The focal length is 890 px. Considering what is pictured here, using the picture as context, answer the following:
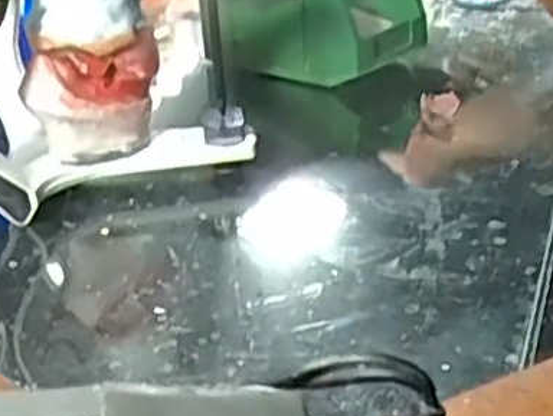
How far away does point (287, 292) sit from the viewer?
1.411 ft

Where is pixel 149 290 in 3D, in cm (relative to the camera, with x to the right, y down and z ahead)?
(-6.4, 4.1, 44.5)

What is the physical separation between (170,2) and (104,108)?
1.644ft

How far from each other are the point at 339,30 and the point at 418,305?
34.5 cm

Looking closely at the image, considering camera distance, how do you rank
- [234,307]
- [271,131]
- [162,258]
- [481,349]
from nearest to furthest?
[481,349]
[234,307]
[162,258]
[271,131]

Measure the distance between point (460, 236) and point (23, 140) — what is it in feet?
0.950

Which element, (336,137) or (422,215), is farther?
(336,137)

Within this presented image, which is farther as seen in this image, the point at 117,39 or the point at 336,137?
the point at 336,137

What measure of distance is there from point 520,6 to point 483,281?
1.781 ft

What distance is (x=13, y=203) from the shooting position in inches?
20.05

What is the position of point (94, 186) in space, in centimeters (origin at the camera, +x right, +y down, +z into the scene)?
(-11.5, -1.3, 56.5)

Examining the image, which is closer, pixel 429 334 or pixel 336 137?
pixel 429 334

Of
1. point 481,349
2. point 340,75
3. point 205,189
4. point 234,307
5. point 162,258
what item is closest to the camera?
point 481,349

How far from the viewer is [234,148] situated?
56.5cm

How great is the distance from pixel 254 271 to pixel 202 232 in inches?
2.32

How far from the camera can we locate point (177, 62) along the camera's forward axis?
1.109 meters

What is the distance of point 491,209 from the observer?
0.503 meters

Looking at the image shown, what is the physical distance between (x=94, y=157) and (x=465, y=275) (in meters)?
0.234

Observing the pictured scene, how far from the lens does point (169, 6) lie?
1.005 meters

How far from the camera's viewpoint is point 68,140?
1.733 feet

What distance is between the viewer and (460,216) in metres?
0.496

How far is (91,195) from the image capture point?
0.575 m

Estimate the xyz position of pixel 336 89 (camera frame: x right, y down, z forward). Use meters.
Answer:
(0.049, -0.096, 0.727)
